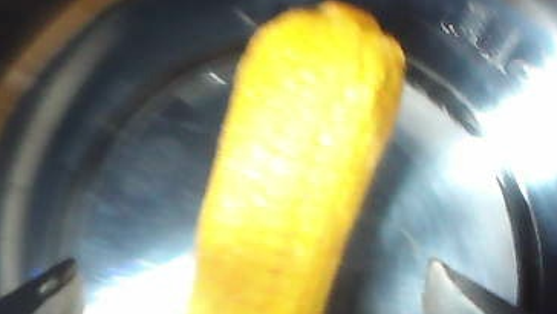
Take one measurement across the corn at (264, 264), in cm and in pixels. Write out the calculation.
Physical span: about 3.2 cm
Endpoints: (197, 246), (333, 283)
Span in the image = sqrt((333 - 197)^2 + (283 - 246)^2) = 141 px
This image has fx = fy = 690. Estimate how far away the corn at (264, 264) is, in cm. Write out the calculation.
Distance from the camera = focal length * physical span / span in the image = 690 * 3.2 / 141 = 15.7 cm
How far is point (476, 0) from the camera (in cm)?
19.7
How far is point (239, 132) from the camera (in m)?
0.158
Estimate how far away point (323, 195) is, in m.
0.151
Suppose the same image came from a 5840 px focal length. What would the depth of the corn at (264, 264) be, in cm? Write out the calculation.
Distance from the camera = focal length * physical span / span in the image = 5840 * 3.2 / 141 = 132.5 cm
